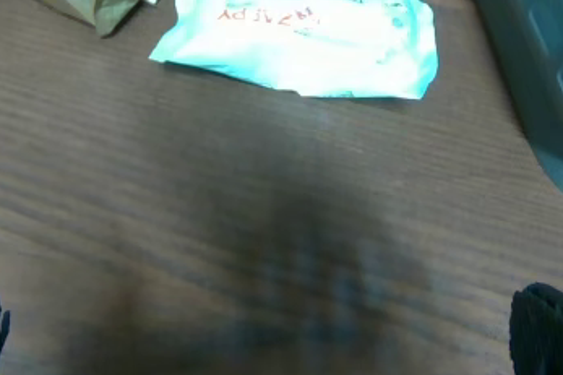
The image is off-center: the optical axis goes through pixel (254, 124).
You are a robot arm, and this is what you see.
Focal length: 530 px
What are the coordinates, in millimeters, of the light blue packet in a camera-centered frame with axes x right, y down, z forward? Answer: (26, -40, 234)
